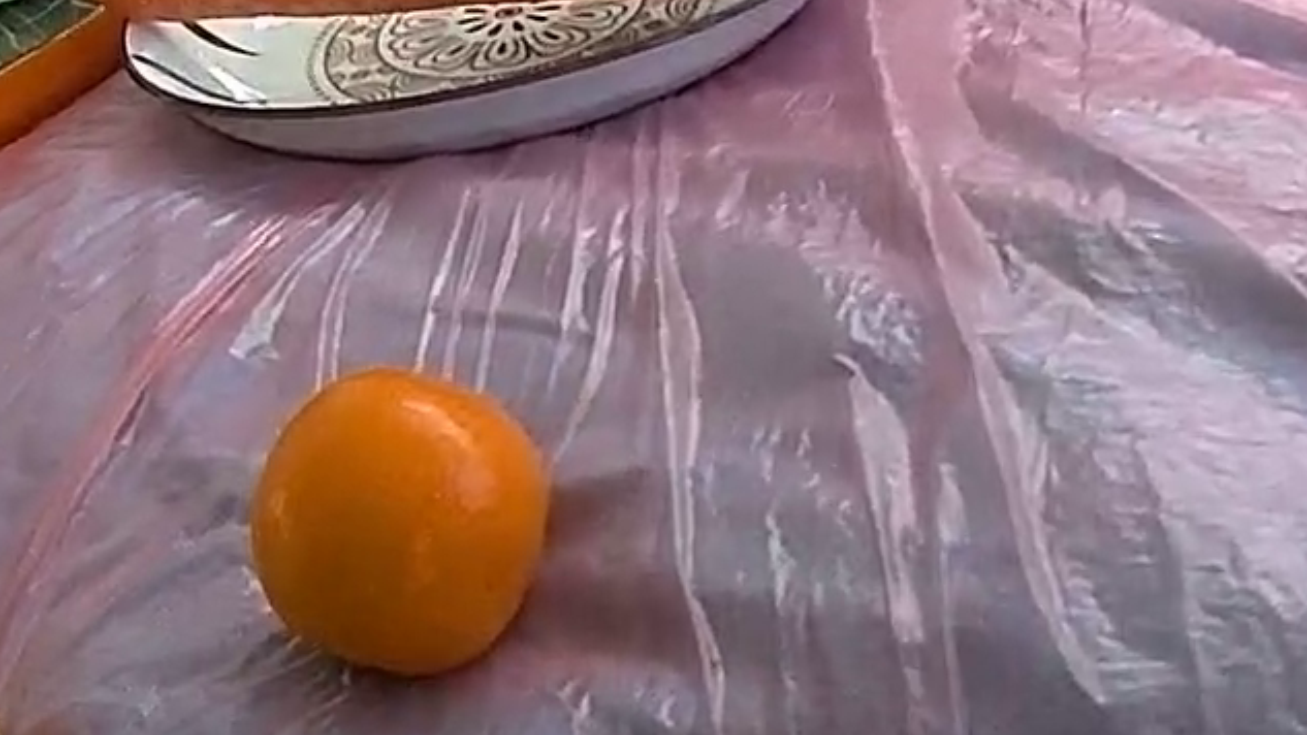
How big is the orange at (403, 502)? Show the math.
Real span ≈ 3.5 cm
Edge pixels: (351, 661), (444, 383)
Span in pixels = √((444 − 351)² + (661 − 383)²) = 293 px
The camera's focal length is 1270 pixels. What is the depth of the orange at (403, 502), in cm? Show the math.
Depth = focal length × real span / span in pixels = 1270 × 3.5 / 293 = 15.2 cm
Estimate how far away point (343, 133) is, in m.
0.24
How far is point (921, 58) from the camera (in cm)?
22.7
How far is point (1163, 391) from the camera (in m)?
0.16
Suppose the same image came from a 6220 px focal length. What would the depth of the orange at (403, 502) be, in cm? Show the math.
Depth = focal length × real span / span in pixels = 6220 × 3.5 / 293 = 74.3 cm
